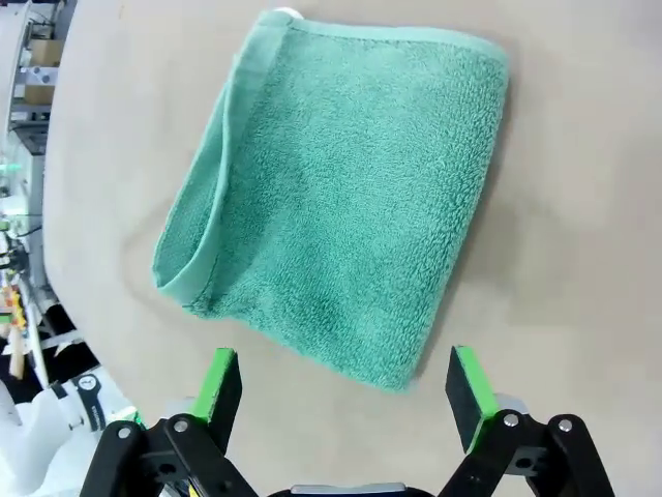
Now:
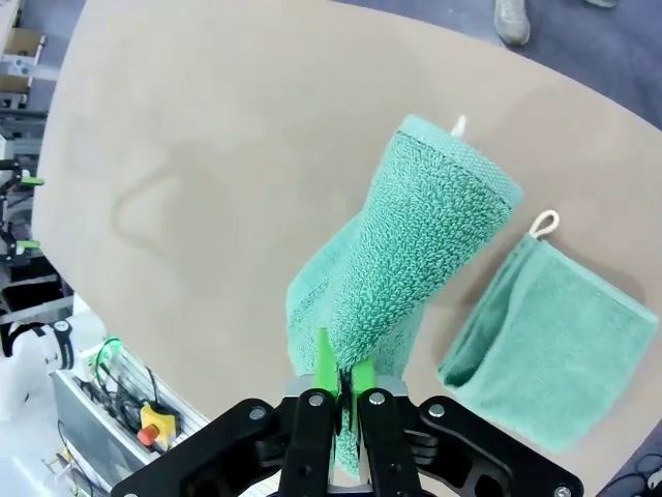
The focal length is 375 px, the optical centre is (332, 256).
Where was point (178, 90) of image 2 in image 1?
[194, 60]
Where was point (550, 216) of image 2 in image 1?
out of view
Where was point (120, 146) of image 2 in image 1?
[120, 160]
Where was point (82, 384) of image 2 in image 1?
hidden
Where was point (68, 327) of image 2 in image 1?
[96, 385]
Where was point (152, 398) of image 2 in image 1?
hidden
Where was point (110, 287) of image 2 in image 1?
[128, 360]
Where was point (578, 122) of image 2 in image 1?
out of view
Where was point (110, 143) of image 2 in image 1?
[109, 156]
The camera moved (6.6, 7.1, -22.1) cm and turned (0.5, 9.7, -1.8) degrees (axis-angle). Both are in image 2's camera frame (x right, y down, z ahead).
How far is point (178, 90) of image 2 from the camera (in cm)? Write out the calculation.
In image 1: (194, 60)
Lens distortion: too large to triangulate
Depth: about 46.9 cm
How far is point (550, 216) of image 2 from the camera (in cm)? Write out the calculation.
In image 1: out of view, so can't triangulate
Depth: about 31.5 cm
